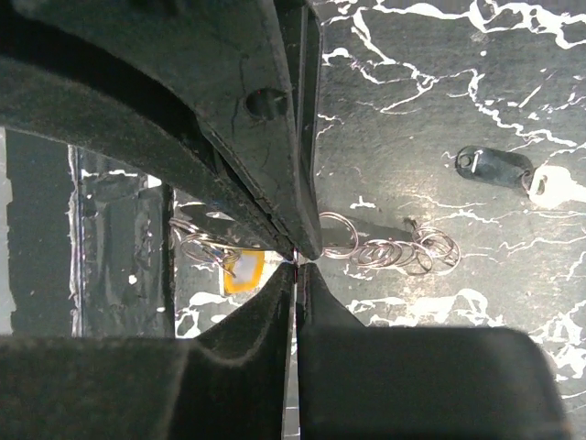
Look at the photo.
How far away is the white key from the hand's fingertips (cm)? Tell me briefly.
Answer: The distance from the fingertips to the white key is 19.7 centimetres.
